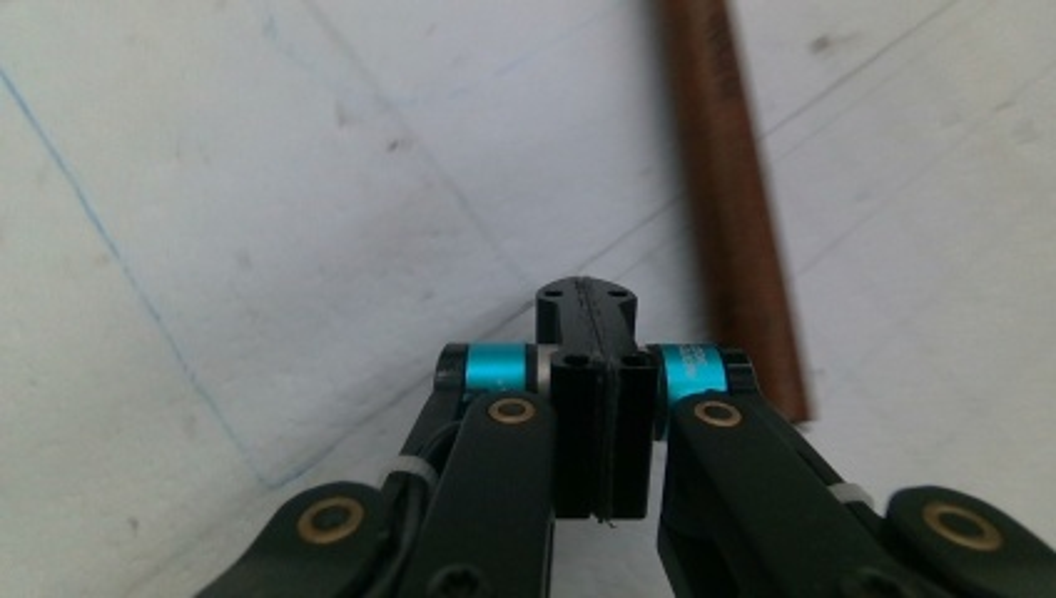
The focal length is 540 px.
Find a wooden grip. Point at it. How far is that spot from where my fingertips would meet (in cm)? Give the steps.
Where the fingertips would meet: at (574, 334), depth ~ 11.4 cm
Wooden grip: at (750, 315), depth ~ 11.5 cm
Forward = object depth - fingertip depth = 11.5 - 11.4 = 0.1 cm
Right of the fingertips ~ 3.8 cm
Down from the fingertips ~ -0.4 cm
Straight-line distance = sqrt(forward**2 + right**2 + down**2) = sqrt(0.1**2 + 3.8**2 + (-0.4)**2) = 3.8 cm
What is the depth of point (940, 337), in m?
0.123
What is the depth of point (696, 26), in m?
0.134
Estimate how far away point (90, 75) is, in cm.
11.7
